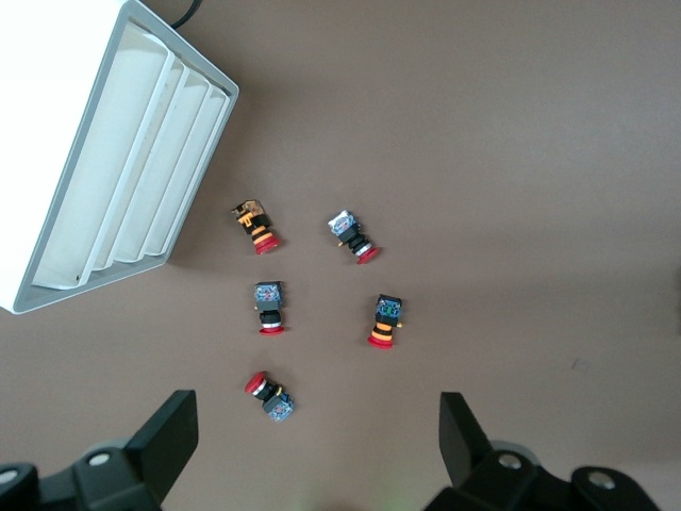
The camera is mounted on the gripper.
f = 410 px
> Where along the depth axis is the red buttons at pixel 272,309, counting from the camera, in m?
0.609 m.
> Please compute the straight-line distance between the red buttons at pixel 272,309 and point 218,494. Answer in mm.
349 mm.
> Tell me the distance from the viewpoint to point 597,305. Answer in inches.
24.2 in.
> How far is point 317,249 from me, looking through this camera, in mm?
619 mm.
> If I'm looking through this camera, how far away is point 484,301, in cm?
62.1 cm.
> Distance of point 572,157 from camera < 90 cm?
Yep.
